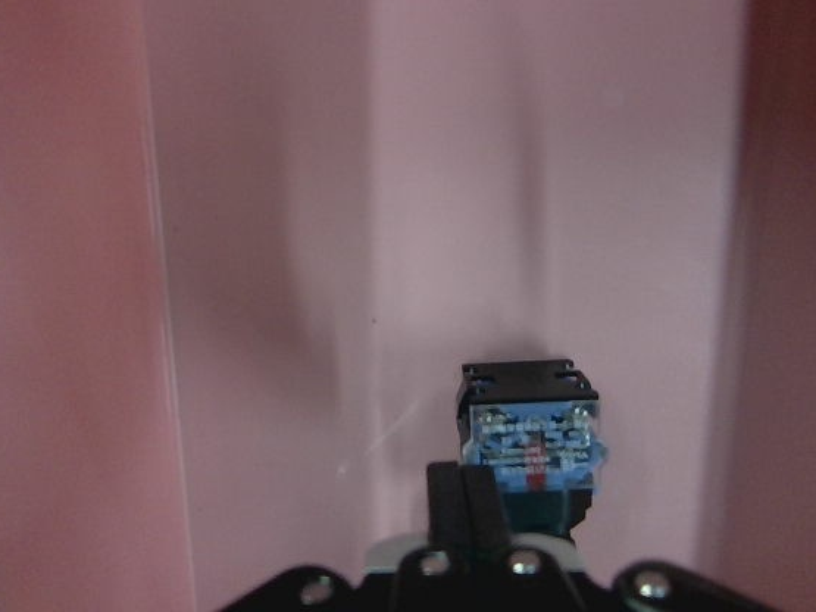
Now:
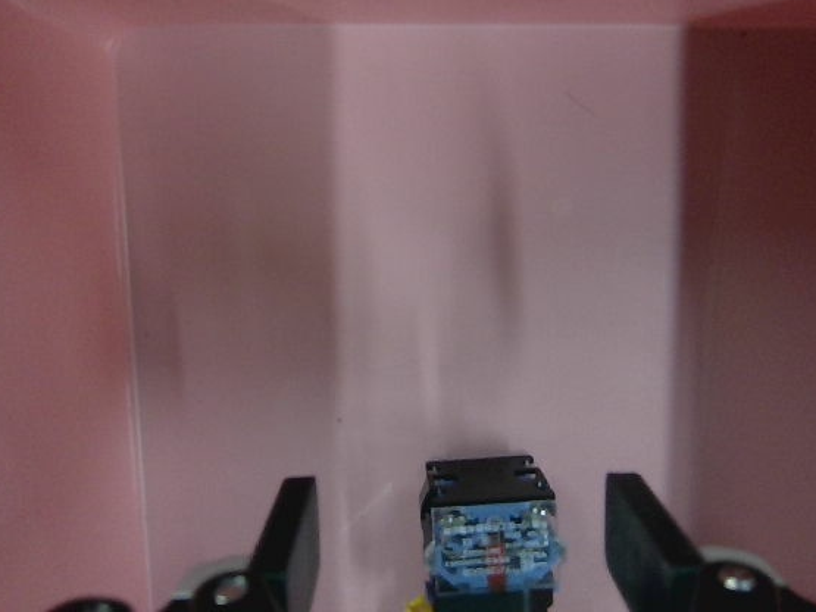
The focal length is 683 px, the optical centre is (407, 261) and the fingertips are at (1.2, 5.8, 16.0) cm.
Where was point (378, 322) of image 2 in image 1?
[416, 222]
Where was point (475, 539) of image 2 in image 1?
[515, 437]
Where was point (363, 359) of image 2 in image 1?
[400, 260]
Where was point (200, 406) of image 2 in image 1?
[232, 304]
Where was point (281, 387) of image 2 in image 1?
[316, 289]
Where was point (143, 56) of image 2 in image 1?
out of view
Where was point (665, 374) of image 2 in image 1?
[716, 278]
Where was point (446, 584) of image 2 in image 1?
[483, 482]
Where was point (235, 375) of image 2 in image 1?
[268, 275]
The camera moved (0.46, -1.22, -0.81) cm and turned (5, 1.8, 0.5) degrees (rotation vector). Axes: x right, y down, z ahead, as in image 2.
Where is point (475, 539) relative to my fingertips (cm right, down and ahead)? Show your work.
Match in image 1: (515, 437)
Lens distortion: small
Corrected for the turn = (515, 437) rotated by (-5, -1.8, -0.5) degrees = (498, 500)
Shift in y = 500 - 539 = -39 px
Pixels from centre = 500 - 261 = 239 px
Depth = (focal length × move down - pixels from centre × move ahead) / shift = (683 × (-1.22) - 239 × (-0.81)) / (-39) = (-833.26 - (-193.59)) / (-39) = -639.67 / (-39) = 16.4 cm
Right of the camera = (x - centre x) × depth / focal length = (475 - 407) × 16.4 / 683 = 1.6 cm
Down from the camera = (y - centre y) × depth / focal length = (539 - 261) × 16.4 / 683 = 6.7 cm
Offset = (right, down, depth) - fingertips = (1.6, 6.7, 16.4) - (1.2, 5.8, 16.0) = (0.4, 0.9, 0.4) cm
Between the fingers? yes
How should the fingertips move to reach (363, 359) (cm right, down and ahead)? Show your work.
Match in image 1: (400, 260)
Lens distortion: small
Corrected for the turn = (400, 260) rotated by (-5, -1.8, -0.5) degrees = (379, 320)
Shift in y = 320 - 359 = -39 px
Pixels from centre = 320 - 261 = 59 px
Depth = (focal length × move down - pixels from centre × move ahead) / shift = (683 × (-1.22) - 59 × (-0.81)) / (-39) = (-833.26 - (-47.79)) / (-39) = -785.47 / (-39) = 20.1 cm
Right of the camera = (x - centre x) × depth / focal length = (363 - 407) × 20.1 / 683 = -1.3 cm
Down from the camera = (y - centre y) × depth / focal length = (359 - 261) × 20.1 / 683 = 2.9 cm
Offset = (right, down, depth) - fingertips = (-1.3, 2.9, 20.1) - (1.2, 5.8, 16.0) = (-2.5, -2.9, 4.1) cm
Between the fingers? no
